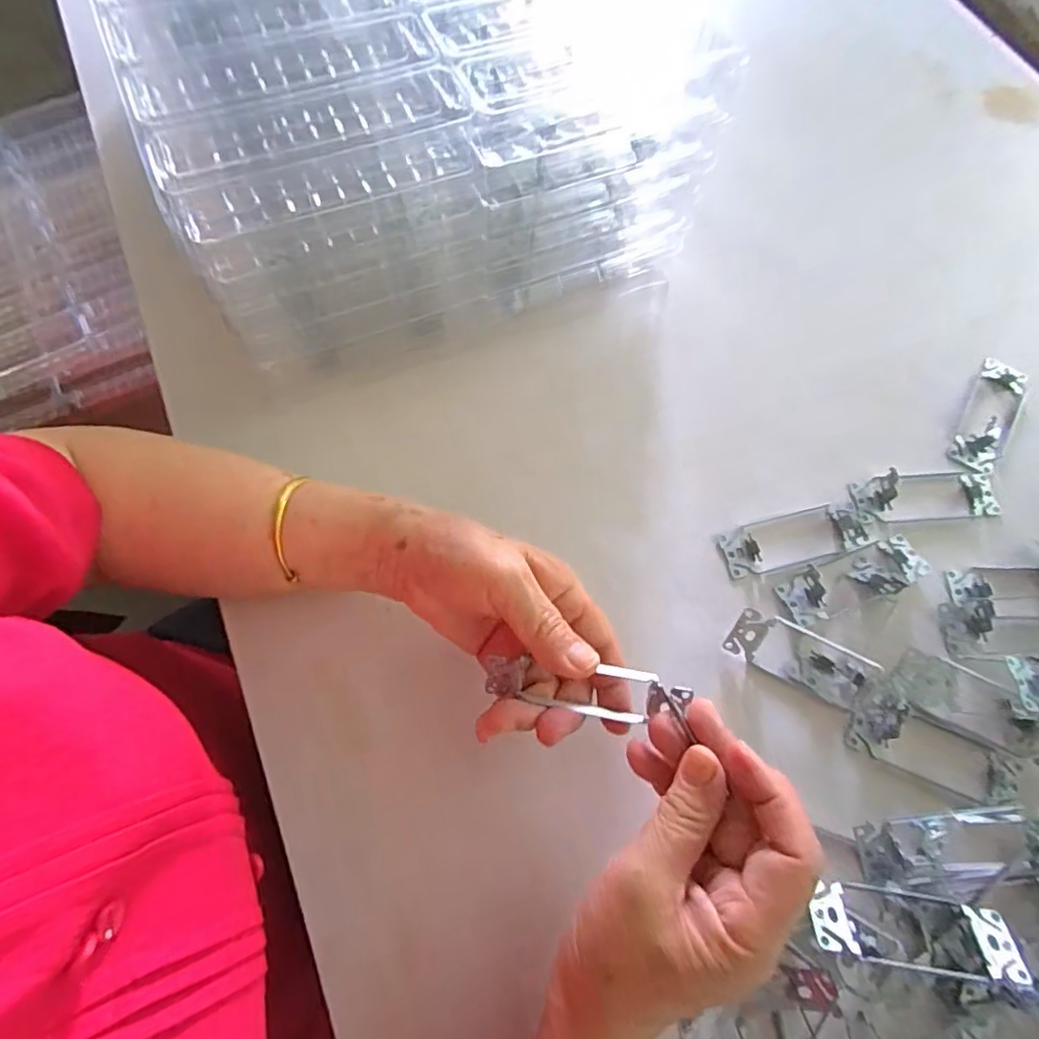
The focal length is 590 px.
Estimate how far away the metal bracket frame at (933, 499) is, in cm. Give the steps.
Edge pixels: (848, 496), (994, 496)
Actual span ≈ 10.6 cm
Apparent span = 994 - 848 = 146 px
Depth = focal length · actual span / apparent span = 590 · 10.6 / 146 = 42.8 cm
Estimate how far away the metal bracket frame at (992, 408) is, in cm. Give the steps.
Edge pixels: (1008, 365), (966, 470)
Actual span ≈ 8.7 cm
Apparent span = √((1008 - 966)² + (470 - 365)²) = 113 px
Depth = focal length · actual span / apparent span = 590 · 8.7 / 113 = 45.4 cm
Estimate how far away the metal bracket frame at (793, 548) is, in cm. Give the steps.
Edge pixels: (720, 558), (871, 521)
Actual span ≈ 10.9 cm
Apparent span = √((871 - 720)² + (558 - 521)²) = 155 px
Depth = focal length · actual span / apparent span = 590 · 10.9 / 155 = 41.5 cm
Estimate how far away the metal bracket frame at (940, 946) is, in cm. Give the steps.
Edge pixels: (808, 912), (1024, 954)
Actual span ≈ 11.7 cm
Apparent span = √((1024 - 808)² + (954 - 912)²) = 220 px
Depth = focal length · actual span / apparent span = 590 · 11.7 / 220 = 31.4 cm
